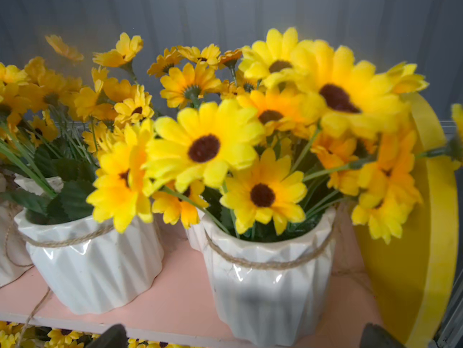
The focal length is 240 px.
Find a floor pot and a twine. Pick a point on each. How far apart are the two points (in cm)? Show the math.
Floor pot: at (269, 303), depth ~ 14.4 cm
Twine: at (271, 264), depth ~ 13.3 cm
Gap across the image ~ 2.4 cm
Depth gap = 14.4 - 13.3 = 1.1 cm
Straight-line distance = sqrt(gap across the image**2 + depth gap**2) = sqrt(2.4**2 + 1.1**2) = 2.6 cm
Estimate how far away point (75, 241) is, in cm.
16.3
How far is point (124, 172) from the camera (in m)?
0.101
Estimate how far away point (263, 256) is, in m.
0.130
